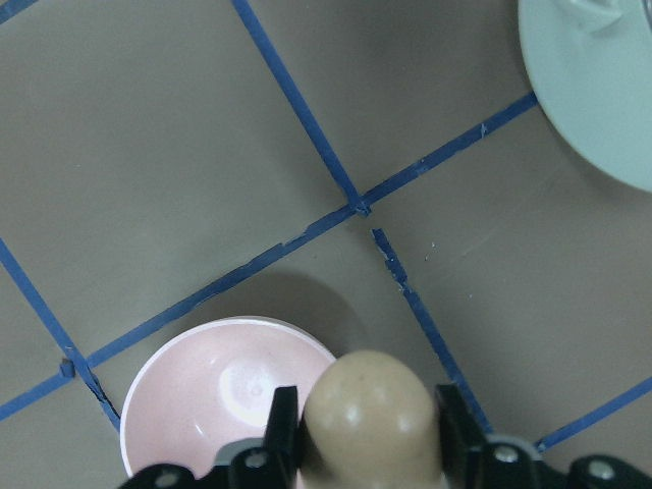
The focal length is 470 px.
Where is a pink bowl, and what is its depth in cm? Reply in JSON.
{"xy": [200, 396], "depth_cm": 35.3}
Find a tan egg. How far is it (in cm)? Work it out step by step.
Pixel: (370, 413)
Endpoints: (304, 419), (436, 419)
Span in pixels = 436 - 304 = 132 px
Physical span ≈ 4.3 cm
Distance = focal length × physical span / span in pixels = 470 × 4.3 / 132 = 15.3 cm
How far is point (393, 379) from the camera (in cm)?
15.5
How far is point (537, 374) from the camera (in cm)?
37.2
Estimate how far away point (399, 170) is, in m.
0.35
